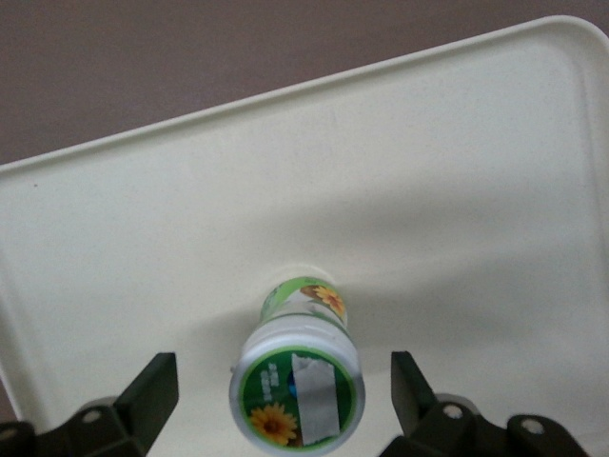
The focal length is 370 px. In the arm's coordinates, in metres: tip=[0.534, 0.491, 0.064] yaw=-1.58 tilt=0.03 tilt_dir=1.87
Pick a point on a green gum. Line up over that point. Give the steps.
Green gum: at (300, 381)
Going straight down, the gripper lands at: (285, 354)
Offset right in the picture ≈ 0.007 m
Offset up in the picture ≈ -0.003 m
Picture right, in the arm's axes = (cos(yaw), sin(yaw)) = (cos(-1.58), sin(-1.58)) = (-0.009, -1.000)
Picture up, in the arm's axes = (-sin(yaw), cos(yaw)) = (1.000, -0.009)
Move = offset right × picture right + offset up × picture up = 0.007 × (-0.009, -1.000) + (-0.003) × (1.000, -0.009) = (-0.003, -0.007) m
Goal = tip + move = (0.534, 0.491) + (-0.003, -0.007) = (0.531, 0.484) m
Distance to move = √((-0.003)² + (-0.007)²) = 0.008 m
Lined up already (within 0.02 m)? 0.008 < 0.02, so yes
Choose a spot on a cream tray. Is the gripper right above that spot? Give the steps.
Cream tray: at (428, 190)
Going straight down, the gripper lands at: (285, 354)
Offset right in the picture ≈ 0.078 m
Offset up in the picture ≈ 0.065 m
Picture right, in the arm's axes = (cos(yaw), sin(yaw)) = (cos(-1.58), sin(-1.58)) = (-0.009, -1.000)
Picture up, in the arm's axes = (-sin(yaw), cos(yaw)) = (1.000, -0.009)
Move = offset right × picture right + offset up × picture up = 0.078 × (-0.009, -1.000) + 0.065 × (1.000, -0.009) = (0.064, -0.079) m
Goal = tip + move = (0.534, 0.491) + (0.064, -0.079) = (0.598, 0.412) m
Distance to move = √(0.064² + (-0.079)²) = 0.102 m
Lined up (within 0.02 m)? 0.102 ≥ 0.02, so no
